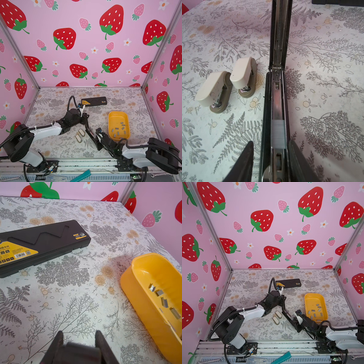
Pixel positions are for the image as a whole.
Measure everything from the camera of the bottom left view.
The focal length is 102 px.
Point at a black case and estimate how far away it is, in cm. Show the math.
Pixel: (35, 245)
Opposite edges: (30, 227), (43, 262)
Size in the image = √((43 - 30)² + (262 - 227)²) = 37 px
Actual size ≈ 9.1 cm
Distance from the camera = focal length × actual size / size in the image = 102 × 9.1 / 37 = 25.1 cm
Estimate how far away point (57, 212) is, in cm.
36.1
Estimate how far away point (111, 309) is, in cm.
24.2
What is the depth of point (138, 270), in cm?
32.7
